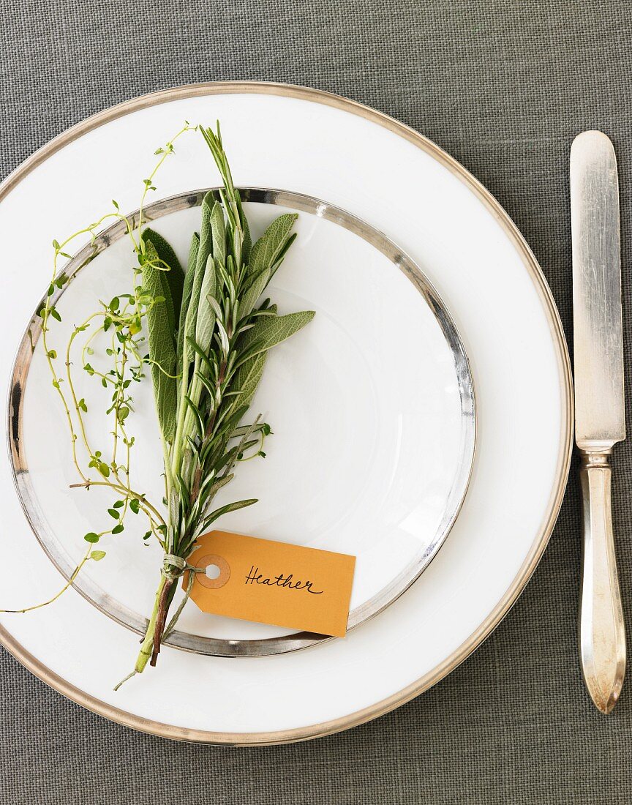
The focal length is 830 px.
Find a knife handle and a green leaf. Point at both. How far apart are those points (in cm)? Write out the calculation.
Knife handle: pixel (599, 588), depth ≈ 35.7 cm
Green leaf: pixel (162, 352), depth ≈ 33.2 cm
Gap across the image ≈ 21.0 cm
Depth gap = 35.7 - 33.2 = 2.5 cm
Straight-line distance = sqrt(gap across the image^2 + depth gap^2) = sqrt(21.0^2 + 2.5^2) = 21.1 cm
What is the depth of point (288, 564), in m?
0.345
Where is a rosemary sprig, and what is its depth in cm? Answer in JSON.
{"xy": [207, 365], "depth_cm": 31.8}
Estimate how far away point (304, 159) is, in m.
0.344
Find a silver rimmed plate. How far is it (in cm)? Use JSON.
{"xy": [314, 404], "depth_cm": 35.3}
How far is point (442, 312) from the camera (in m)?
0.341
